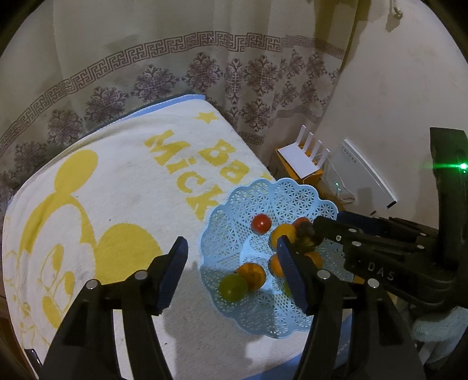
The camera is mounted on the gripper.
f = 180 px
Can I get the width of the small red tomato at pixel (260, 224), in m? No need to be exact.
0.03 metres
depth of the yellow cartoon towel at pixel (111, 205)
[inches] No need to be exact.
11 inches
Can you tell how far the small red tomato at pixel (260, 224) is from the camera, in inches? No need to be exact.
10 inches
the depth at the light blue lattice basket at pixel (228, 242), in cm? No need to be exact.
24 centimetres
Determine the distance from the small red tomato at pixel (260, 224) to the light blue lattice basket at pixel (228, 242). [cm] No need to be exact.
5 centimetres
